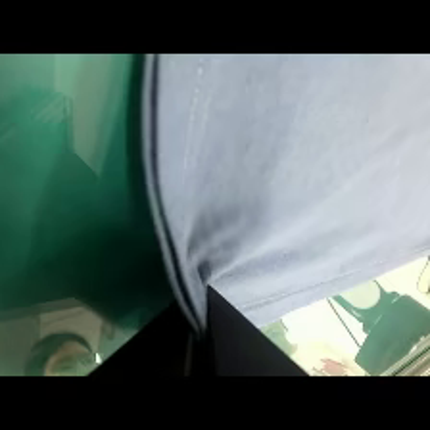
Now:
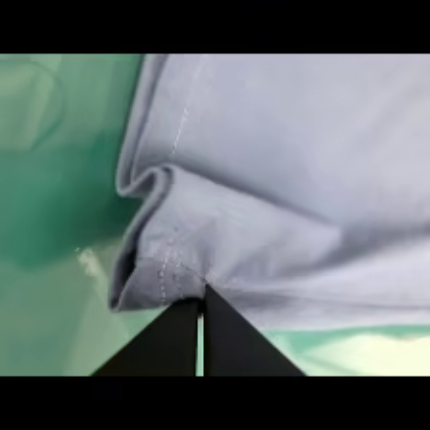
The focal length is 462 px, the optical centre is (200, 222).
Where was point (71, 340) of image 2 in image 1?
out of view
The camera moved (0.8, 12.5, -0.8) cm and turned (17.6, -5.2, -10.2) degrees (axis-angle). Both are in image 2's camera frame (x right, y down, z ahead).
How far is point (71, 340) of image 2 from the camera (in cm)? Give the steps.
Match in image 1: out of view, so can't triangulate
Depth by eye ≈ 19.9 cm
